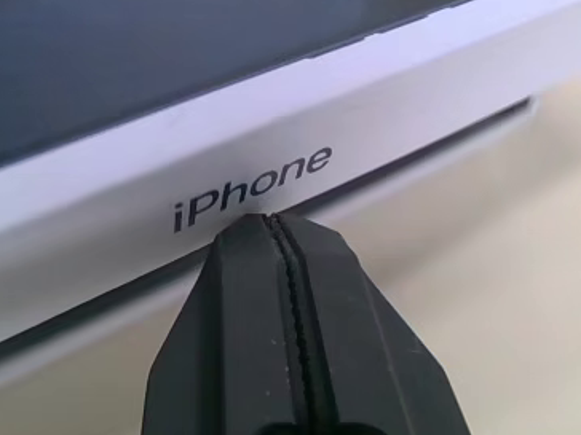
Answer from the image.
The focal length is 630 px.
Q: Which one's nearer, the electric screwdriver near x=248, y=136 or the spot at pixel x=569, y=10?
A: no electric screwdriver visible
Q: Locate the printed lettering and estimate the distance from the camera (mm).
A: x=249, y=188, 92 mm
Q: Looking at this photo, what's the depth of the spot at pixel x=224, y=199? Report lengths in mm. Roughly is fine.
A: 91 mm
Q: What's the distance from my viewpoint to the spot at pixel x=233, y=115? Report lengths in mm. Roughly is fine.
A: 84 mm
